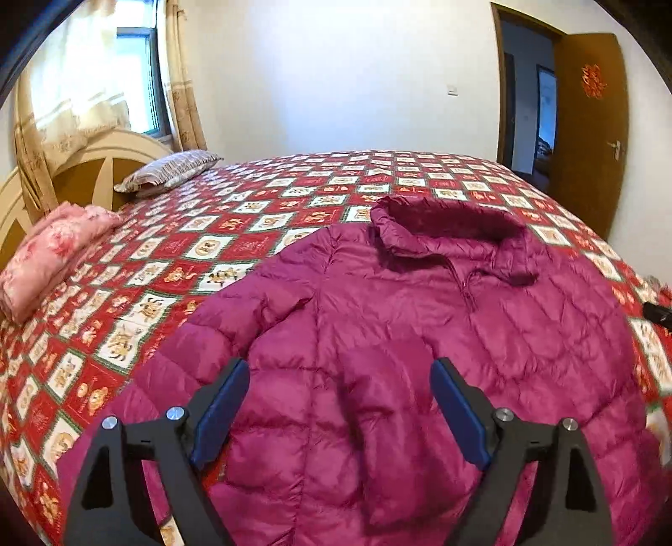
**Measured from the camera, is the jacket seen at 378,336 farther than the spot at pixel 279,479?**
yes

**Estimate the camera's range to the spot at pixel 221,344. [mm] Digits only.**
191

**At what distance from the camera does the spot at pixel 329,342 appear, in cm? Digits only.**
20.1

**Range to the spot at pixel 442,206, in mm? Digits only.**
337

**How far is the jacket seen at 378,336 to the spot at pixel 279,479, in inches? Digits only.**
5.4

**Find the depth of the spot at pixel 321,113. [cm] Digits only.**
171.7

